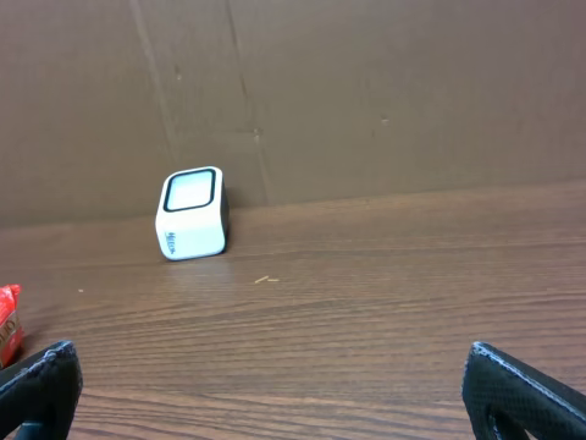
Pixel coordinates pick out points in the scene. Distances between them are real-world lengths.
the spot at pixel column 26, row 225–the spot at pixel column 215, row 375 distance	26.1 inches
distance from camera to the spot at pixel column 453, row 102	21.6 inches
estimated depth of the spot at pixel column 448, row 362	12.5 inches
